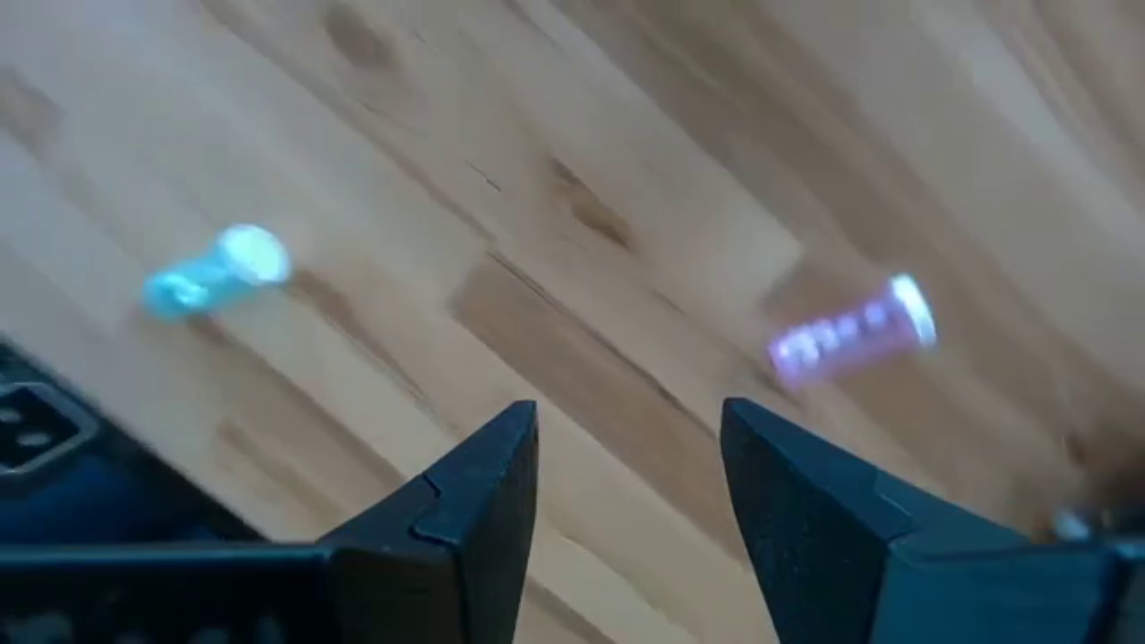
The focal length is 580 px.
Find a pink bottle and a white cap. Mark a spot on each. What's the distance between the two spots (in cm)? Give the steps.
Pink bottle: at (825, 347), depth ≈ 25.5 cm
White cap: at (256, 258), depth ≈ 26.6 cm
Offset in the image plane ≈ 26.1 cm
Depth offset = 26.6 - 25.5 = 1.1 cm
Total distance = √(offset in the image plane² + depth offset²) = √(26.1² + 1.1²) = 26.1 cm
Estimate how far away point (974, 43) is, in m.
0.219
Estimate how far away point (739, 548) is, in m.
0.302
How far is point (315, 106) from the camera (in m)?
0.249
